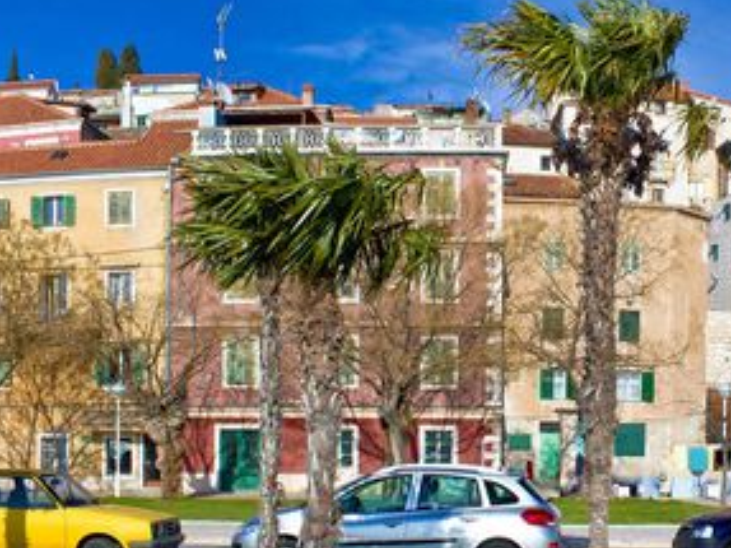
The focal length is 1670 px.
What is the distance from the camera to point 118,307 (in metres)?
49.7

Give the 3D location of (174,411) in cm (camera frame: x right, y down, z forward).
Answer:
(-534, 388, 4783)

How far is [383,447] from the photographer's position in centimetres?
5057

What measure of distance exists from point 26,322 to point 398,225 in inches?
1327

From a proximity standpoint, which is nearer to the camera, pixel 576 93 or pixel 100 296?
pixel 576 93

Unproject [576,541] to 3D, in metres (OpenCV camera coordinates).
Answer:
(3.75, 4.73, 29.36)

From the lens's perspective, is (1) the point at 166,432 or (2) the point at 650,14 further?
(1) the point at 166,432

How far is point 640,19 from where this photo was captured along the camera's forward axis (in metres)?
15.7

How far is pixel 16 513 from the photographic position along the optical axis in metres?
23.6

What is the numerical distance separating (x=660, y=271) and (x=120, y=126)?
31278mm

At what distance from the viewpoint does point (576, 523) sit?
33.6 m

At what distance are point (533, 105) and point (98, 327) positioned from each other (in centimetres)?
3319

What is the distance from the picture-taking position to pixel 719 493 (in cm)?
4838

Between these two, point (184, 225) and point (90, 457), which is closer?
point (184, 225)

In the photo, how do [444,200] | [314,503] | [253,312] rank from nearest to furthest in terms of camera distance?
[314,503] → [444,200] → [253,312]

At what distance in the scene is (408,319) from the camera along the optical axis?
45.1 meters

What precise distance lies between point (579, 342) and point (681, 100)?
31491mm

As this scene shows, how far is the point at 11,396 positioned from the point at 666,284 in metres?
20.9

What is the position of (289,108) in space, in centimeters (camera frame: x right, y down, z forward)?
(-335, -741, 7533)

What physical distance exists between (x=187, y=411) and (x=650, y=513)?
17.9m

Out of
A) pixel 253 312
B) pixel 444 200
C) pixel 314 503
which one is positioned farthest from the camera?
pixel 253 312

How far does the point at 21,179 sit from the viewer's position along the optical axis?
5257 centimetres

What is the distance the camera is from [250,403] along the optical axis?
50162mm
